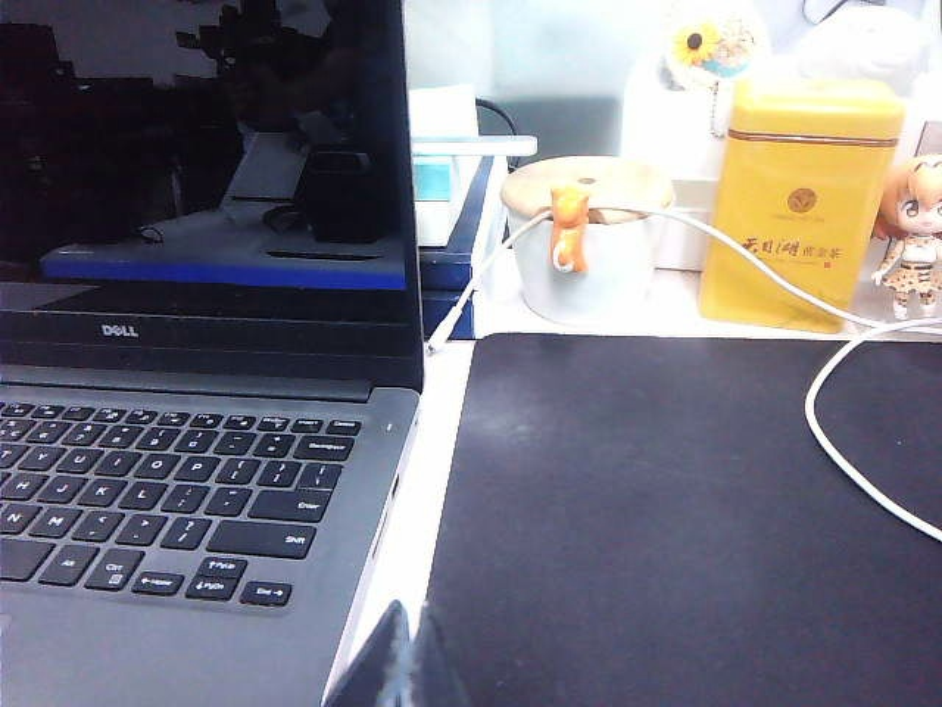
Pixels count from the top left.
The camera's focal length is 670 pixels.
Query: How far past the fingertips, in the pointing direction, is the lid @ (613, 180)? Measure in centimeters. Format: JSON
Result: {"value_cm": 34.2}
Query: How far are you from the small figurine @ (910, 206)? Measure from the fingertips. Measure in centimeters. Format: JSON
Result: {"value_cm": 39.8}
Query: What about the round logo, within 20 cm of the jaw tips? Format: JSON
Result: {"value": false}
